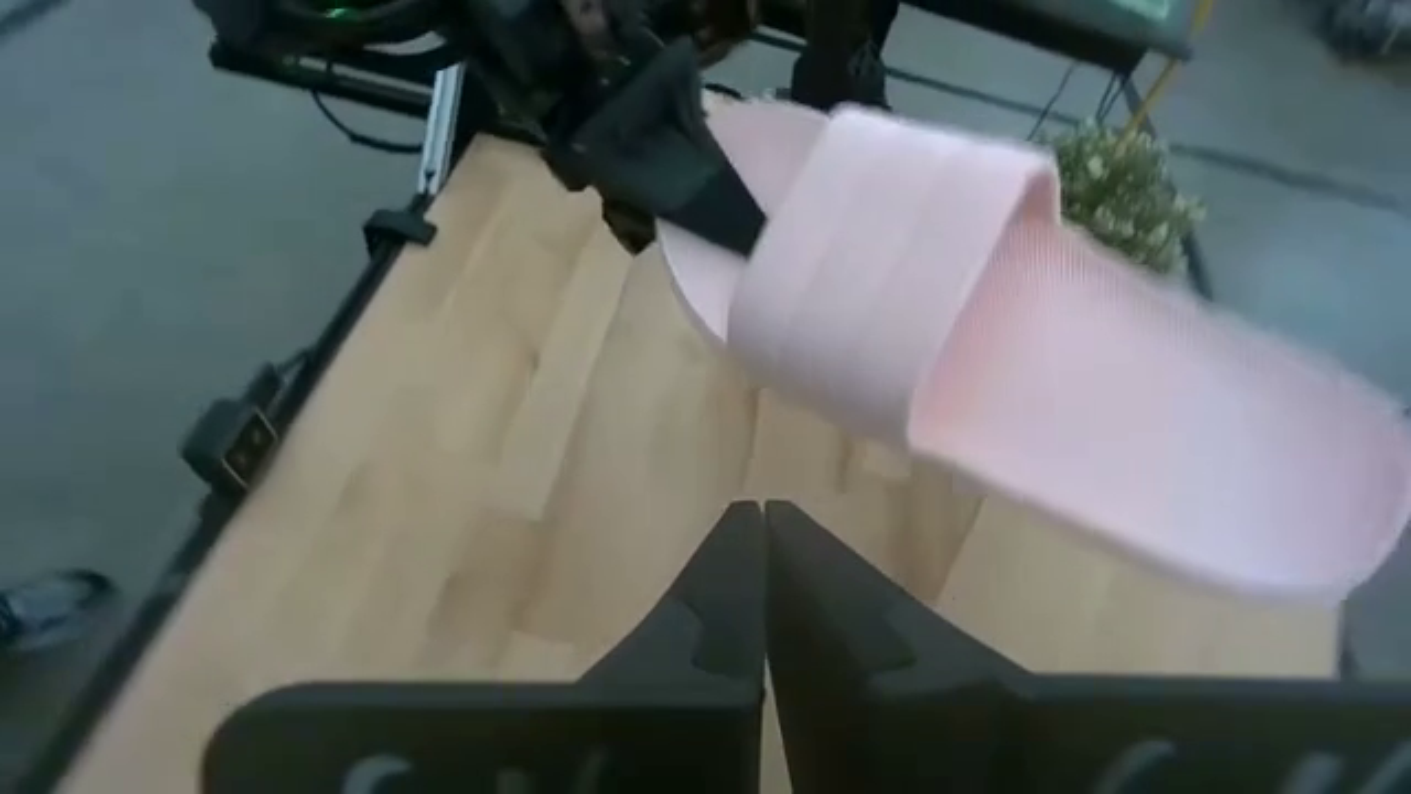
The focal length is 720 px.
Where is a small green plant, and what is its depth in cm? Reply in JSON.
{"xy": [1125, 201], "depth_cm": 51.6}
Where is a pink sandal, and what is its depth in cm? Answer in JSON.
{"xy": [922, 307], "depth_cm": 20.7}
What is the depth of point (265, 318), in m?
1.631
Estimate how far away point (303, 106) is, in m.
2.069
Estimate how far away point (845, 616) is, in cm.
6.9
